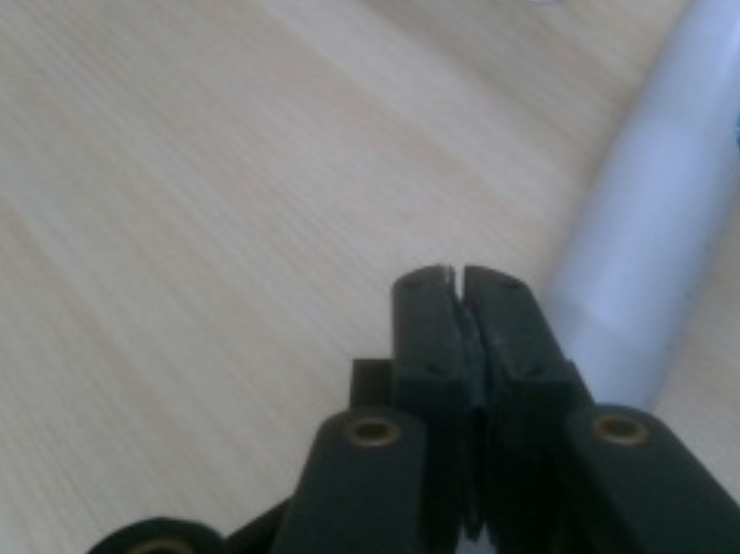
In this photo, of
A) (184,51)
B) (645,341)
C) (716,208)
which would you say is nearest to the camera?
(645,341)

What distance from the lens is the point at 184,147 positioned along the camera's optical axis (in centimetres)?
16.4

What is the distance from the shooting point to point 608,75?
0.154 meters

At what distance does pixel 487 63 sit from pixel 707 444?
0.097 meters

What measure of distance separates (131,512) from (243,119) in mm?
91

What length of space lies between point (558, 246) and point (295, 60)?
3.17 inches

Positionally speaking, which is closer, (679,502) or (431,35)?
(679,502)

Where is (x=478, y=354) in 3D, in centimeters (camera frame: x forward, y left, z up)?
(8.7, -1.4, -1.0)

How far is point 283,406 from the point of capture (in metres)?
0.135

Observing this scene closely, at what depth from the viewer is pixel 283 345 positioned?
0.141 m

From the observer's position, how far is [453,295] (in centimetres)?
10.0

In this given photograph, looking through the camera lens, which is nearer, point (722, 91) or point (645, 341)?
point (645, 341)

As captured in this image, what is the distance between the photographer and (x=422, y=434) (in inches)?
2.77

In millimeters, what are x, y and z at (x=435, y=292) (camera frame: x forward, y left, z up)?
(97, -9, -2)

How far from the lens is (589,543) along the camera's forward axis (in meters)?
0.065

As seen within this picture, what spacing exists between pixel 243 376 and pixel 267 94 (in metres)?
0.070

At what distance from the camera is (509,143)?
151 millimetres
